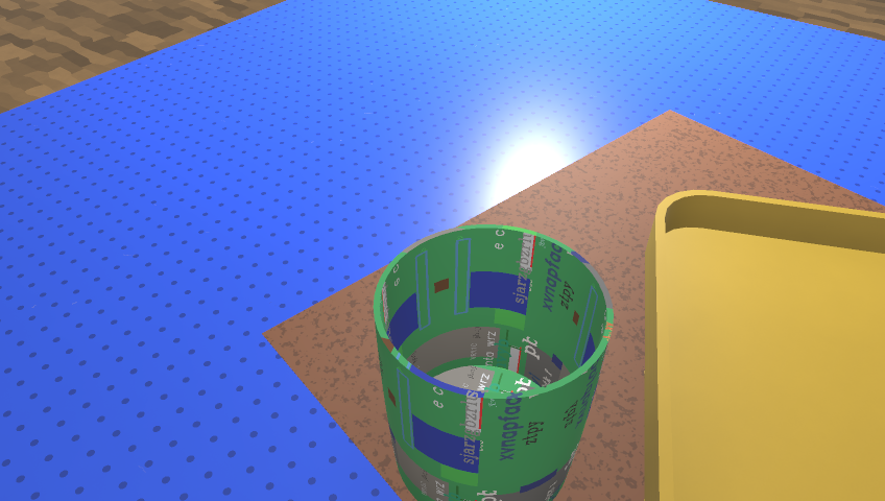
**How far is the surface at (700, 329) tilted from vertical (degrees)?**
90

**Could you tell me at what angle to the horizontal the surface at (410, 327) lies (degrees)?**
89

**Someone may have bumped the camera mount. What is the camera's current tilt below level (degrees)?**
42

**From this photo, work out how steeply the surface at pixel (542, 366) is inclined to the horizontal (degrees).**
87

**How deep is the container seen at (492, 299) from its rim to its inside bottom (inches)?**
3

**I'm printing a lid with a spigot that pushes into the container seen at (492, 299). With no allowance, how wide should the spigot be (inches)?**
3

